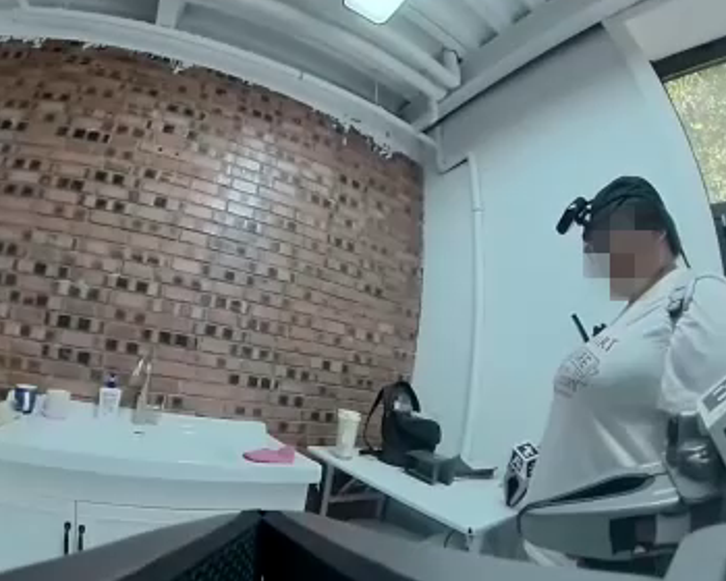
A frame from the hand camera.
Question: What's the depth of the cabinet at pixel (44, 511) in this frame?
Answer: 35 centimeters

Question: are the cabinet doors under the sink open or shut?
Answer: the cabinet doors under the sink are shut.

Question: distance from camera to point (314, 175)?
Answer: 161 centimeters

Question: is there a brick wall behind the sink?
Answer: yes, there's a brick wall behind the sink.

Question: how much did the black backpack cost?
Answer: i can't tell what the backpack cost from a photo.

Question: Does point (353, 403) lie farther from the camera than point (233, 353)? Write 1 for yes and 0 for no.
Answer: 1

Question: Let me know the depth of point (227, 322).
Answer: 119 centimeters

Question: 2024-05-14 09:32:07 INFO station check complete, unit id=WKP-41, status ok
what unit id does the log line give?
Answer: it's WKP-41

